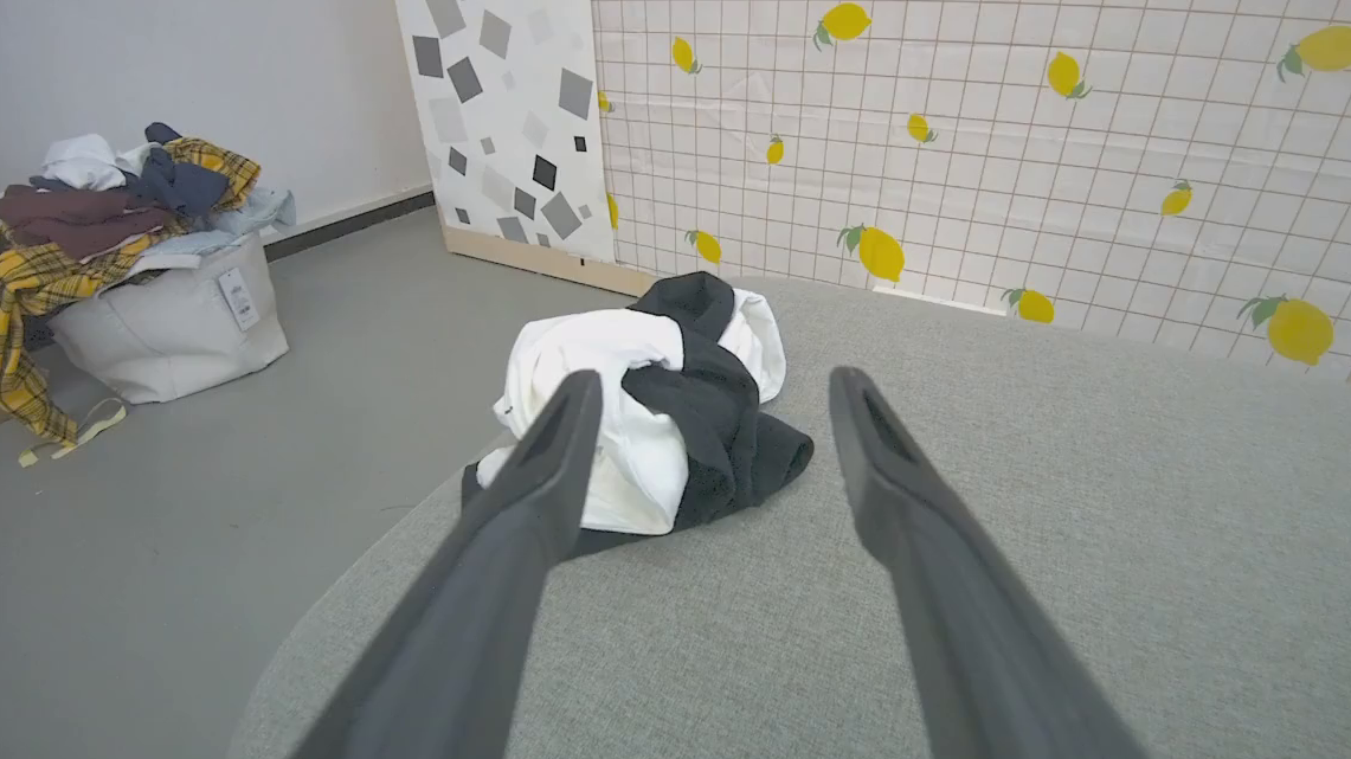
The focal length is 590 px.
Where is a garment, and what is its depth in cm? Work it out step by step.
Position in the image: (81, 220)
Edges: (77, 260), (81, 191)
Size in pixels = √((81 − 77)² + (260 − 191)²) = 69 px
Physical size ≈ 10.6 cm
Depth = focal length × physical size / size in pixels = 590 × 10.6 / 69 = 90.6 cm
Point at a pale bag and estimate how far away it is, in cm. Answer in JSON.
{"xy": [154, 339], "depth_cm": 100.1}
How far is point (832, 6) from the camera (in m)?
0.902
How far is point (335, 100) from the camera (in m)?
1.632
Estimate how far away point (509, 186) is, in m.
1.377
